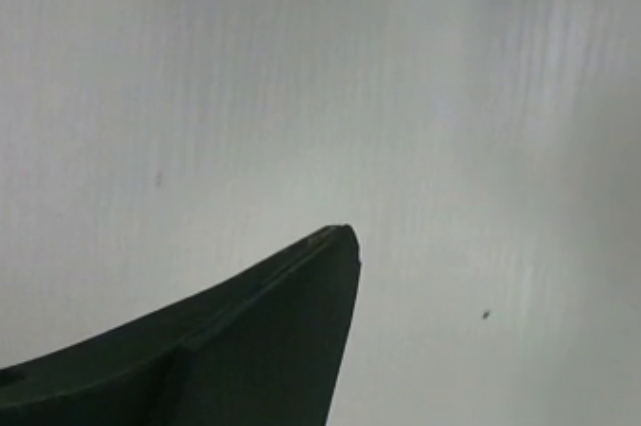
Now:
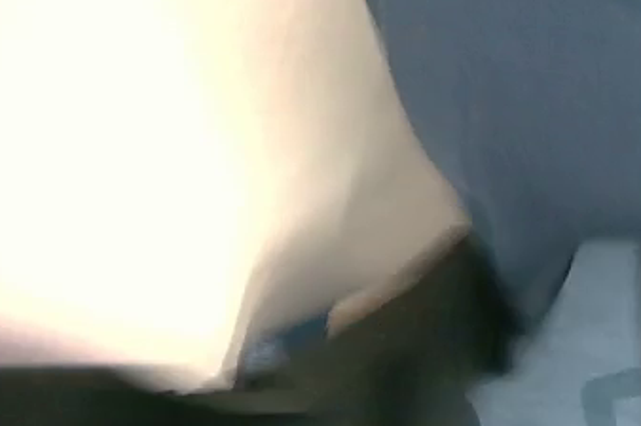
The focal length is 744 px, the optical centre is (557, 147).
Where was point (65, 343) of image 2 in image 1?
out of view
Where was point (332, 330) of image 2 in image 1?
on the gripper
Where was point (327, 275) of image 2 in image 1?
out of view
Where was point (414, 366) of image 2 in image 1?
on the gripper
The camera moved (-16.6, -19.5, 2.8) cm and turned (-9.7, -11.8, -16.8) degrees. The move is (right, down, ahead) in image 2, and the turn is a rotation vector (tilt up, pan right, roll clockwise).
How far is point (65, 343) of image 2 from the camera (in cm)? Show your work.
Match in image 1: out of view, so can't triangulate
Depth ≈ 19.5 cm
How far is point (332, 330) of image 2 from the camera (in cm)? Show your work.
Match in image 1: it moves with the camera, so can't triangulate
Depth ≈ 9.3 cm
